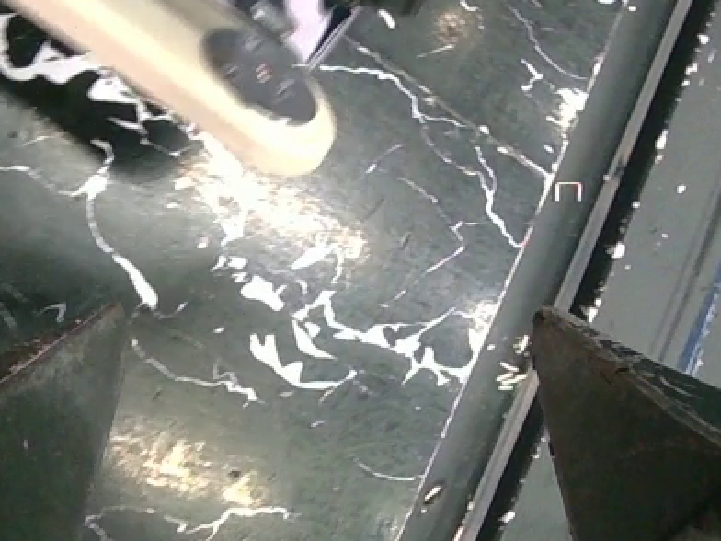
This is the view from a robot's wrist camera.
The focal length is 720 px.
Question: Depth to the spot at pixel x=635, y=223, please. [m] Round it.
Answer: Approx. 0.30 m.

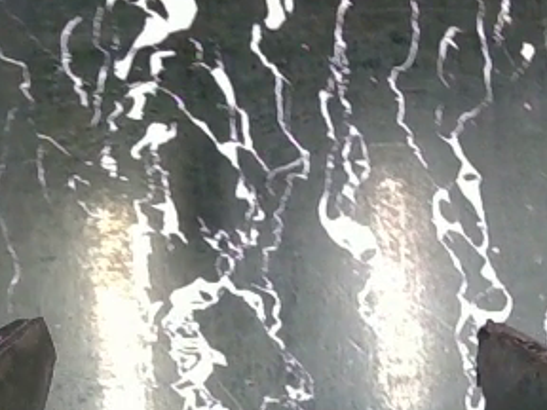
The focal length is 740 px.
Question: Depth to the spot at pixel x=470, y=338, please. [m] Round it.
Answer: Approx. 0.36 m.

